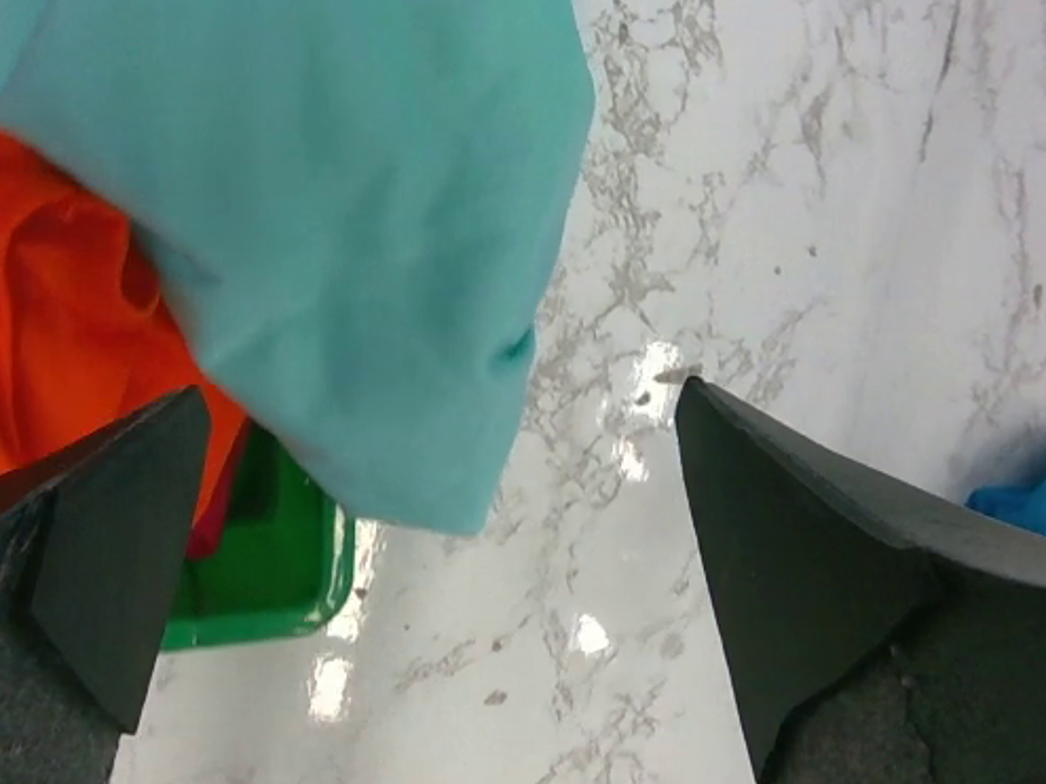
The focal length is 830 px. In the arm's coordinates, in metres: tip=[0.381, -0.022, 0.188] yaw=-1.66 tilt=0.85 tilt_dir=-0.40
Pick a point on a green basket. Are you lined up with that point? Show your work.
Green basket: pixel (277, 575)
Where the gripper would land if lowered straight down: (357, 358)
Offset right in the image ≈ -0.013 m
Offset up in the image ≈ -0.084 m
Image right, in the arm's axes = (cos(yaw), sin(yaw)) = (cos(-1.66), sin(-1.66)) = (-0.089, -0.996)
Image up, in the arm's axes = (-sin(yaw), cos(yaw)) = (0.996, -0.089)
Move = offset right × image right + offset up × image up = -0.013 × (-0.089, -0.996) + (-0.084) × (0.996, -0.089) = (-0.083, 0.020) m
Goal = tip + move = (0.381, -0.022) + (-0.083, 0.020) = (0.298, -0.002) m
Length of the move = √((-0.083)² + 0.020²) = 0.085 m
Lined up (within 0.02 m)? 0.085 ≥ 0.02, so no
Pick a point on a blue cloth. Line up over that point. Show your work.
Blue cloth: pixel (273, 15)
Where the gripper would land if lowered straight down: (357, 358)
Offset right in the image ≈ -0.022 m
Offset up in the image ≈ 0.077 m
Image right, in the arm's axes = (cos(yaw), sin(yaw)) = (cos(-1.66), sin(-1.66)) = (-0.089, -0.996)
Image up, in the arm's axes = (-sin(yaw), cos(yaw)) = (0.996, -0.089)
Move = offset right × image right + offset up × image up = -0.022 × (-0.089, -0.996) + 0.077 × (0.996, -0.089) = (0.079, 0.015) m
Goal = tip + move = (0.381, -0.022) + (0.079, 0.015) = (0.460, -0.007) m
Length of the move = √(0.079² + 0.015²) = 0.080 m
Lined up before the move (within 0.02 m)? 0.080 ≥ 0.02, so no
